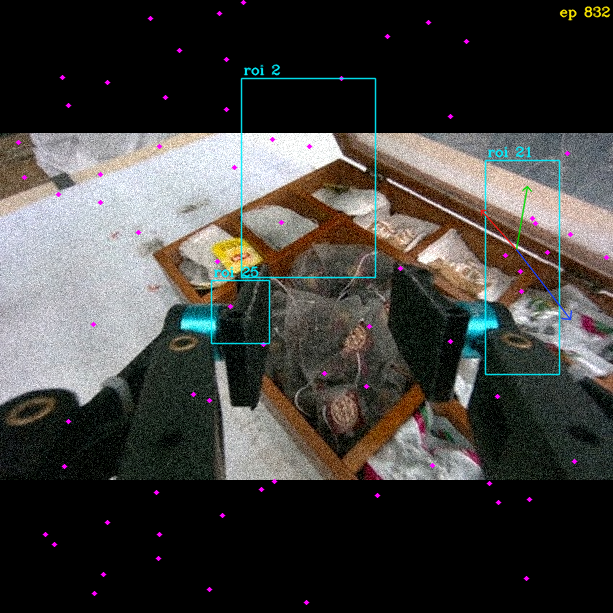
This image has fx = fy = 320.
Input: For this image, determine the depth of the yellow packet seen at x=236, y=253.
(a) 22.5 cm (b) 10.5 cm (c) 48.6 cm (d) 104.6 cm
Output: (a)
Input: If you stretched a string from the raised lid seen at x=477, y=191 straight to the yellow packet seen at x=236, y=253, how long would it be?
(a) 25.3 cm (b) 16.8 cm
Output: (b)
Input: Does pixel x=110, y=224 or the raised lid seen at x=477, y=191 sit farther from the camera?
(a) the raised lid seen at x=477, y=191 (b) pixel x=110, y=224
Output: (b)
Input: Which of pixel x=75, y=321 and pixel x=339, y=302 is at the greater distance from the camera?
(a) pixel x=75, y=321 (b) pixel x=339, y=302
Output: (a)
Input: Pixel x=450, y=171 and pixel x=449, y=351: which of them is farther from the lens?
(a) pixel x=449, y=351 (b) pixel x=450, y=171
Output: (b)
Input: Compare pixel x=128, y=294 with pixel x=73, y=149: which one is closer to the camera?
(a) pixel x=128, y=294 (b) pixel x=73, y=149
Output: (a)
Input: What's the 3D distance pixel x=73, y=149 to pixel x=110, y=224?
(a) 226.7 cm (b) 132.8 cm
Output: (b)
